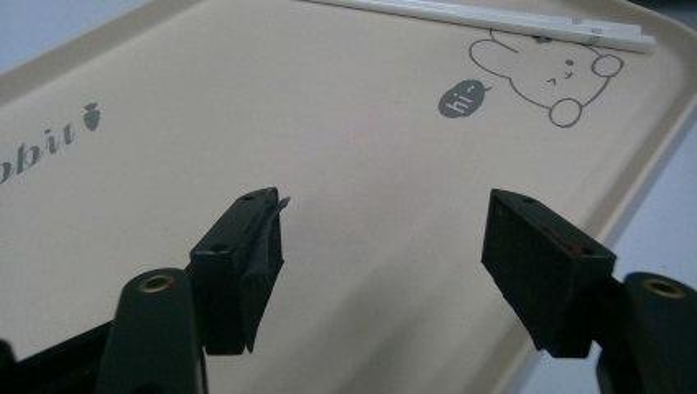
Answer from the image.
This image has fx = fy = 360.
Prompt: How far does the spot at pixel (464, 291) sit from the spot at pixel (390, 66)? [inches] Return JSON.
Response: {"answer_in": 5.0}

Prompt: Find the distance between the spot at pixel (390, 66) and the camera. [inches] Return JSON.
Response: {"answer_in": 7.8}

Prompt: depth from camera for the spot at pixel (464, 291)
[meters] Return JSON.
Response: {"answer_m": 0.136}

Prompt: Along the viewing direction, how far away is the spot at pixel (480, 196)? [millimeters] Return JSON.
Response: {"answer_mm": 156}

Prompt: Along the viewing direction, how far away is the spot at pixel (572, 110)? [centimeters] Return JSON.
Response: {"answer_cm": 17.8}

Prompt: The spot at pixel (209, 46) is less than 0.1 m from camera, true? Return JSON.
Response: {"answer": false}

